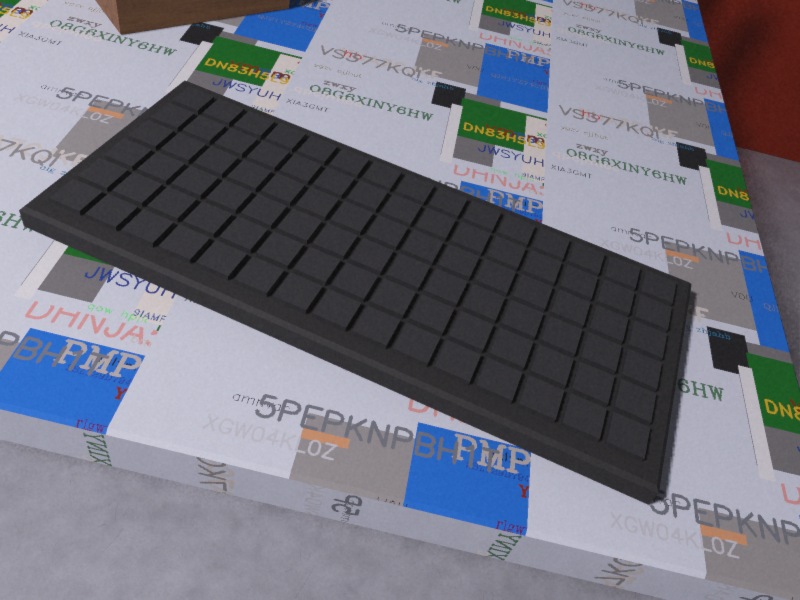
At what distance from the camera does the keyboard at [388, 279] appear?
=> 32.7 centimetres from the camera.
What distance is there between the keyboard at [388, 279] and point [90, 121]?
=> That's roughly 19.4 centimetres.
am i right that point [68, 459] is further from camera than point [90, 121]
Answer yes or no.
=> Yes
